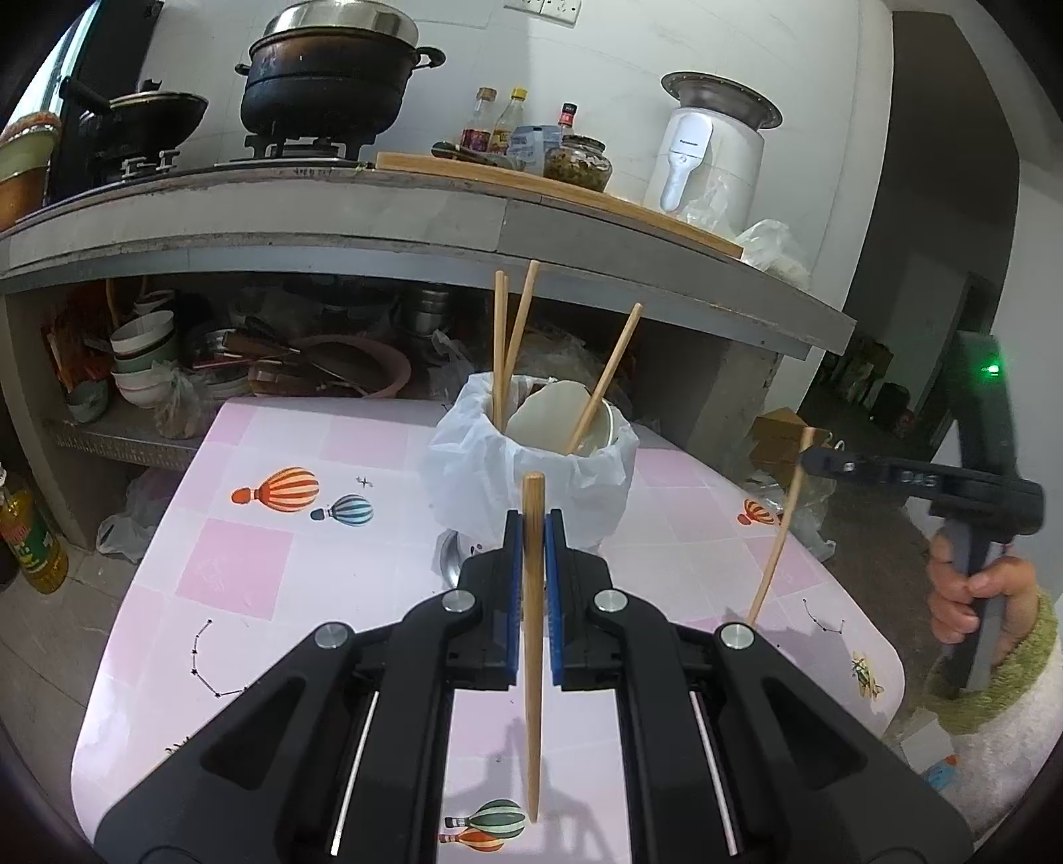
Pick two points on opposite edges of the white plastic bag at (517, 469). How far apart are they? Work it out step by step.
Actual size ≈ 13.1 cm
Edges: (429, 443), (625, 502)
Size in the image = sqrt((625 - 429)^2 + (502 - 443)^2) = 205 px
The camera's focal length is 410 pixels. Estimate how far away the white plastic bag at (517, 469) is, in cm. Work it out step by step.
Depth = focal length * actual size / size in the image = 410 * 13.1 / 205 = 26.2 cm
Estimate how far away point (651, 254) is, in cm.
40.7
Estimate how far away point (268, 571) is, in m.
0.27
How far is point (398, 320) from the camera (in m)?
0.84
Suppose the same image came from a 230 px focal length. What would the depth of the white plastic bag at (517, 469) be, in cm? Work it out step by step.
Depth = focal length * actual size / size in the image = 230 * 13.1 / 205 = 14.7 cm
